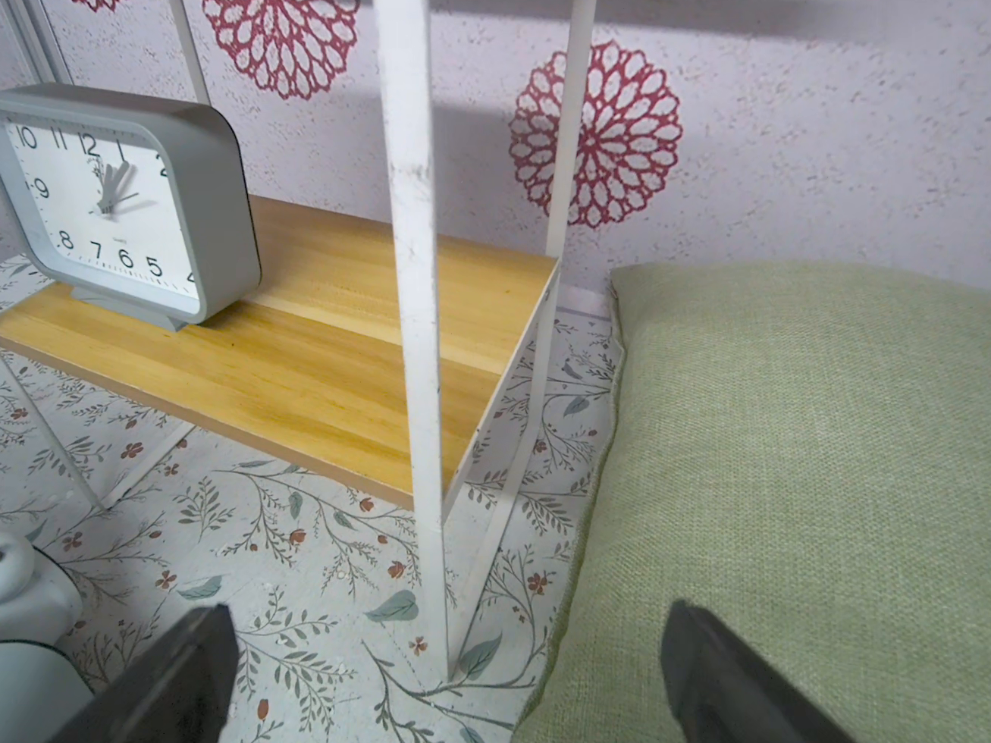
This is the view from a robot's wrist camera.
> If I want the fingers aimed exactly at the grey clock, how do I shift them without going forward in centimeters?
16.7 centimetres to the left / 4.9 centimetres up
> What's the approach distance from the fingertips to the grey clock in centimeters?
19.9 centimetres
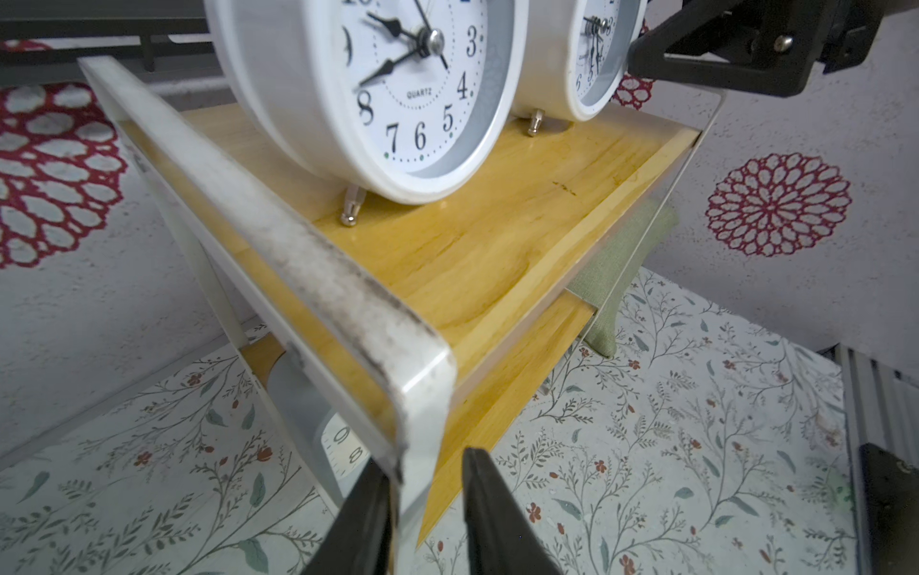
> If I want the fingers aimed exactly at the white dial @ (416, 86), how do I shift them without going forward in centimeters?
0.7 centimetres to the left / 9.4 centimetres up
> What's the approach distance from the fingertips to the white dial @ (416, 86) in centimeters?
5.6 centimetres
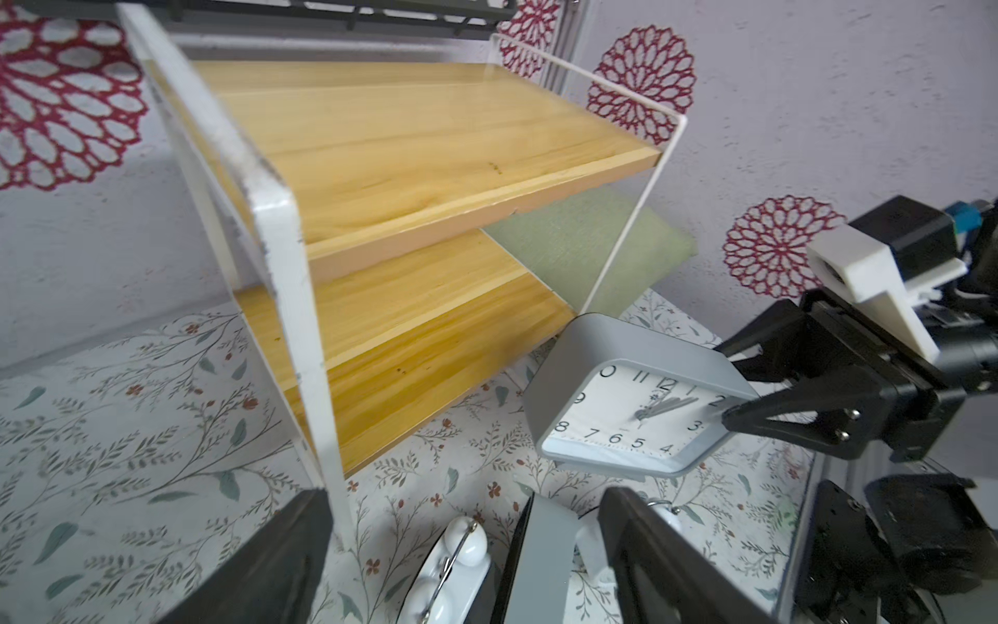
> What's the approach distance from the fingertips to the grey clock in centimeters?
12.0 centimetres
